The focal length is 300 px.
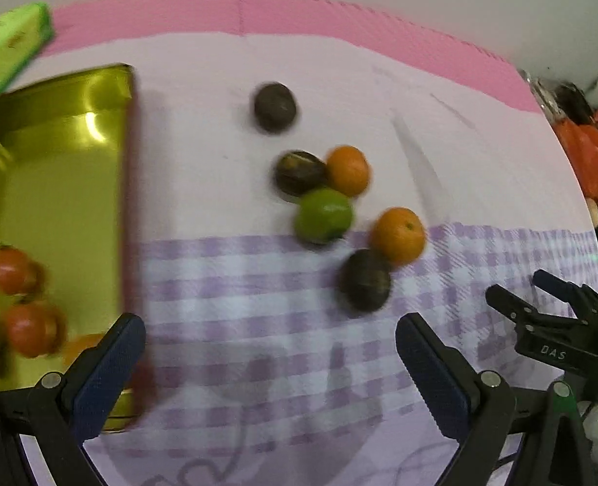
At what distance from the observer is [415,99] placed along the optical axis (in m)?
0.291

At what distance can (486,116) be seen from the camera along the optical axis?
0.339 metres

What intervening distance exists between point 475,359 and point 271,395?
6.25 inches

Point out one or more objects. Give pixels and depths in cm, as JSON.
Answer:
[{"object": "worktop", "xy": [224, 288], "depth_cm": 17.5}]

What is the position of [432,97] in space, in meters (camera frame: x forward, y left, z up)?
(0.306, -0.165, 0.171)

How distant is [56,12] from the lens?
0.760ft

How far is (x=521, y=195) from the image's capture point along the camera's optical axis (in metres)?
0.299

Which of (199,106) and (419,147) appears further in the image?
(419,147)

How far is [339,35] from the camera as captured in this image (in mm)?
314

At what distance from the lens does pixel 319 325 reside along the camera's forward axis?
182mm

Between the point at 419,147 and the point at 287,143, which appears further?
the point at 419,147

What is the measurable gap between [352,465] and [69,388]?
0.570ft

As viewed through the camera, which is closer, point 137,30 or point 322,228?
point 322,228

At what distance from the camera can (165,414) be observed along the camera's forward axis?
13.9 centimetres

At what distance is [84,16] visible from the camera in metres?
0.238

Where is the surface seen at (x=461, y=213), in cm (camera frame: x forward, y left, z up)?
(24.6, -15.0, 2.5)

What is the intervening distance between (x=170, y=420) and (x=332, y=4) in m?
0.527

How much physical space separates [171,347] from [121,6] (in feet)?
1.394
